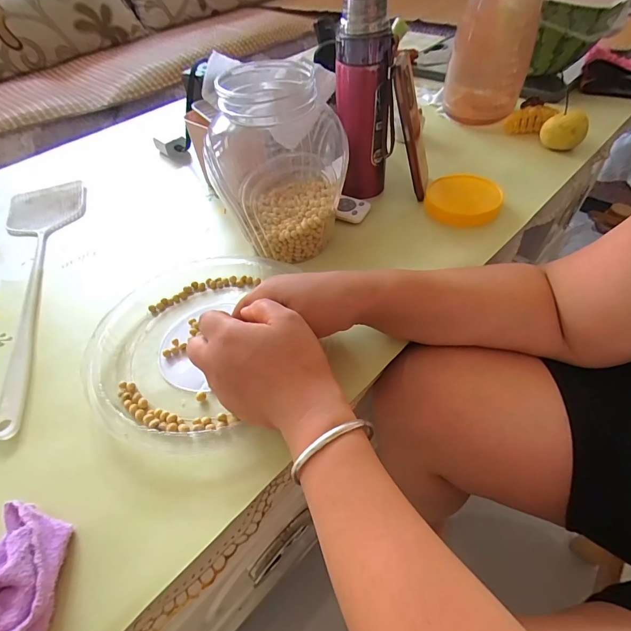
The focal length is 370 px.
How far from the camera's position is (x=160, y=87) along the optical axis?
117.9 centimetres

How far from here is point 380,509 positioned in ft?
0.675

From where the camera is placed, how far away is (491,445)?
318 millimetres

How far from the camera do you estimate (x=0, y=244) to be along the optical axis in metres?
0.536

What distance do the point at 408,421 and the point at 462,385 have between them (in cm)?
6.2

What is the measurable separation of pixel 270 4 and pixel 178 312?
191.6 centimetres

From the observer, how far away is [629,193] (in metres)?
1.140

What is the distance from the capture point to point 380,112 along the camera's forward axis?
1.510 ft

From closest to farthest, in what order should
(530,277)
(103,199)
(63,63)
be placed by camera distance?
1. (530,277)
2. (103,199)
3. (63,63)

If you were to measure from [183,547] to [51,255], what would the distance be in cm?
42.4

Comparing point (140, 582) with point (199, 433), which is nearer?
point (140, 582)

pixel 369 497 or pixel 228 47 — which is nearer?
pixel 369 497

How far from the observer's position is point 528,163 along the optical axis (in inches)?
21.99

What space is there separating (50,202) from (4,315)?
0.758 ft

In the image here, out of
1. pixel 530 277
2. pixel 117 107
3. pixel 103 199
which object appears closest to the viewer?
pixel 530 277

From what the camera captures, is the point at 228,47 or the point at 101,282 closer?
the point at 101,282

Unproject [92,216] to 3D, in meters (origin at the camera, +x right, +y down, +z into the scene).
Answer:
(-0.329, -0.146, 0.565)

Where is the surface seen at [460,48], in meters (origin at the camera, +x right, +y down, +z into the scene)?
(0.236, -0.430, 0.618)

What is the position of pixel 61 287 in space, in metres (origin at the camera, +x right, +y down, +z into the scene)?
(-0.308, -0.033, 0.459)

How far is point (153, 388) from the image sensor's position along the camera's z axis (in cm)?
35.0

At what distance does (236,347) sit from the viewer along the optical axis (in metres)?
0.268

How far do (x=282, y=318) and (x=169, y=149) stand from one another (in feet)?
1.749

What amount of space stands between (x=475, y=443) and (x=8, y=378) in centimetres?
44.8
